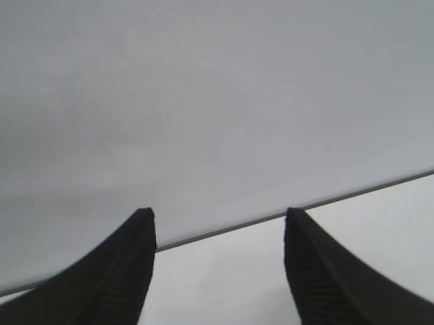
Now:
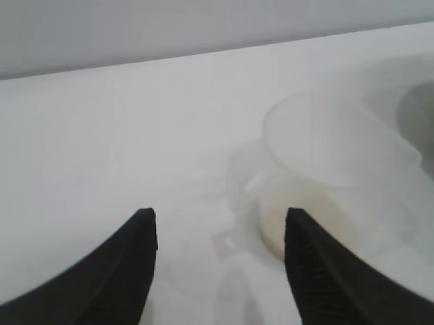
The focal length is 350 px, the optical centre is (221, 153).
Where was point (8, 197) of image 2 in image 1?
out of view
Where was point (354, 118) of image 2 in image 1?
out of view
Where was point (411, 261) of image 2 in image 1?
out of view
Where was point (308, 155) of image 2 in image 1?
out of view
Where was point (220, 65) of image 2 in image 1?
hidden
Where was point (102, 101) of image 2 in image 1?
out of view
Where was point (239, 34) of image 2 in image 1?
hidden
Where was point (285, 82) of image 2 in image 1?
out of view
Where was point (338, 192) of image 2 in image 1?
out of view
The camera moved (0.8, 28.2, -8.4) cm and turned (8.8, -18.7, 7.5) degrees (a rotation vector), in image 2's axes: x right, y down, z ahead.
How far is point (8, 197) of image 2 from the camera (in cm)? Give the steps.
Match in image 1: out of view, so can't triangulate
Estimated depth ≈ 24.7 cm
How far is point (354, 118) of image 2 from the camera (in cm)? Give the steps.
Match in image 1: out of view, so can't triangulate
Estimated depth ≈ 31.2 cm
